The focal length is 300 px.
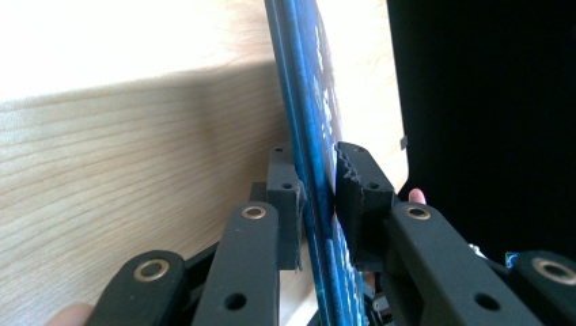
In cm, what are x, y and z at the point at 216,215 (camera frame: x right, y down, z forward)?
(-4.9, 3.6, 20.4)

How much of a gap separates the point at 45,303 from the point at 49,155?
0.064 metres

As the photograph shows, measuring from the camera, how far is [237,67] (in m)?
0.226

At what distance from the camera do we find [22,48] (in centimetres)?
12.3

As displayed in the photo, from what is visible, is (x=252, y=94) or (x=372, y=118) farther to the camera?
(x=372, y=118)

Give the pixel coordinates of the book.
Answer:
[306, 82]

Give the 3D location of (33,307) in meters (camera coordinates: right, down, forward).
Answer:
(-0.106, 0.060, 0.122)

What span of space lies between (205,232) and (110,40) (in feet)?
0.409

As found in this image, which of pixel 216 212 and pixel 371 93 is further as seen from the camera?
pixel 371 93

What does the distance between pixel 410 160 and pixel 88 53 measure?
0.746m

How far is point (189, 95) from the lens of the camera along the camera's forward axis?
0.189 metres

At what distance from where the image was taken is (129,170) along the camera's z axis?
0.157 m

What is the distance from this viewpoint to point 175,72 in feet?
0.597

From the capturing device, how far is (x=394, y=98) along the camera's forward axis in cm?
58.6

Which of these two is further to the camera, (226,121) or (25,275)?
(226,121)

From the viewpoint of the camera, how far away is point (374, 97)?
1.600 feet

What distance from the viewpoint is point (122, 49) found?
0.156 metres
